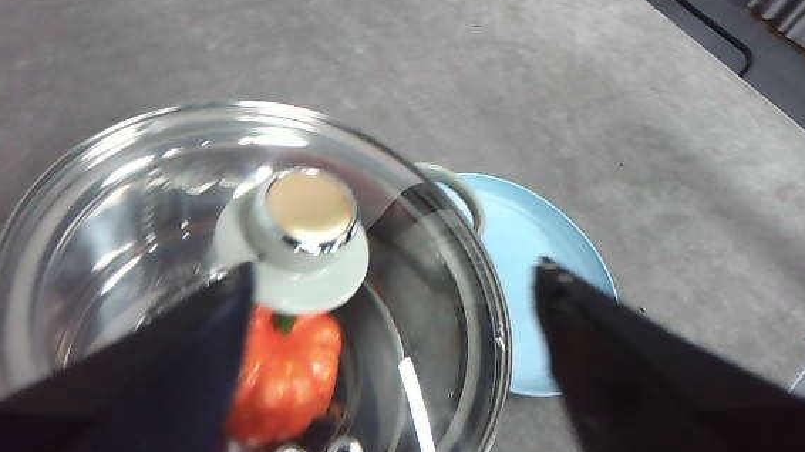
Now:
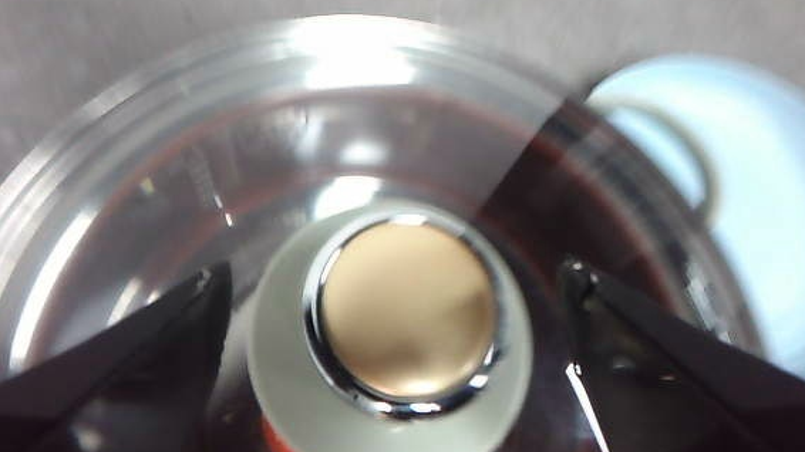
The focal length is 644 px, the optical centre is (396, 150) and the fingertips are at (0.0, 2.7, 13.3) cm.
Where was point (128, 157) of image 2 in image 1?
[116, 167]
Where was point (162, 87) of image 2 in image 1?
[145, 124]
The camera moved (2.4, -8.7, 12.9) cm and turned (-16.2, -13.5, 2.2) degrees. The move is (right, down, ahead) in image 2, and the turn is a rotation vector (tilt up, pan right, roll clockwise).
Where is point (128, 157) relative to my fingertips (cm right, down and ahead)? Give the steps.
Same point in image 1: (116, 167)
Lens distortion: small
Corrected for the turn = (116, 167) rotated by (16.2, 13.5, -2.2) degrees = (275, -7)
Disparity in y = -7 − 157 = -164 px
Pixels from centre = -7 − 150 = -157 px
Depth = (focal length × move down − pixels from centre × move ahead) ÷ disparity = (644 × (-8.7) − (-157) × 12.9) ÷ (-164) = (-5602.8 − (-2025.3)) ÷ (-164) = -3577.5 ÷ (-164) = 21.8 cm
Right of the camera = (x − centre x) × depth ÷ focal length = (128 − 396) × 21.8 ÷ 644 = -9.1 cm
Down from the camera = (y − centre y) × depth ÷ focal length = (157 − 150) × 21.8 ÷ 644 = 0.2 cm
Offset = (right, down, depth) − fingertips = (-9.1, 0.2, 21.8) − (0.0, 2.7, 13.3) = (-9.1, -2.5, 8.5) cm
Between the fingers? no
